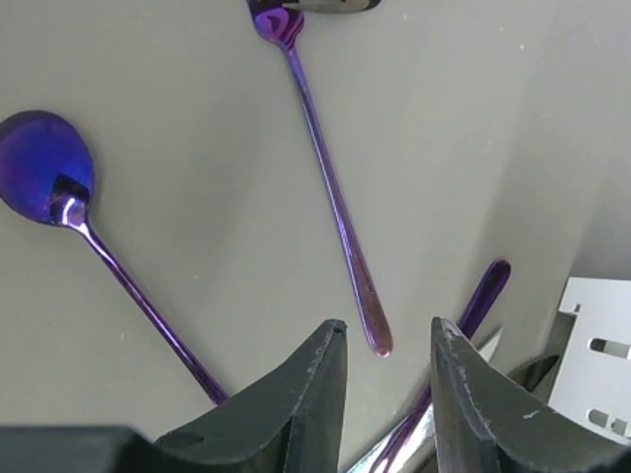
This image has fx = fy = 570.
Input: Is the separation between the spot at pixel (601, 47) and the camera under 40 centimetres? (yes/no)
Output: Yes
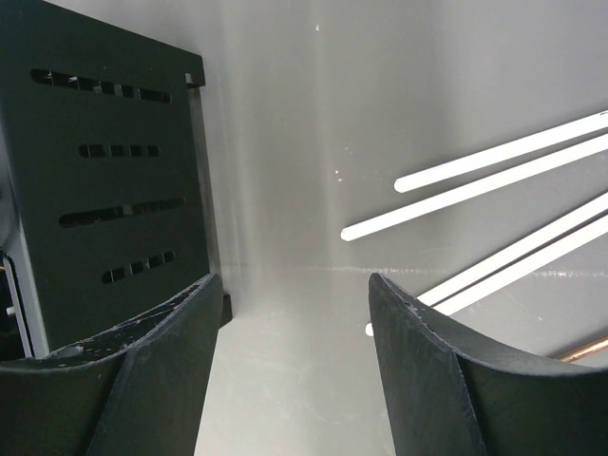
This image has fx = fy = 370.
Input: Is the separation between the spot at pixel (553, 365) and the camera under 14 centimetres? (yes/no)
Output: Yes
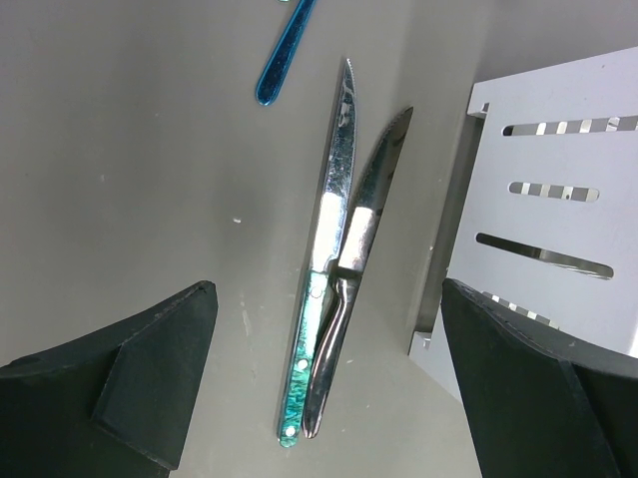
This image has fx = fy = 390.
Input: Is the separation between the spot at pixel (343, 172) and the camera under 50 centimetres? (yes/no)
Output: Yes
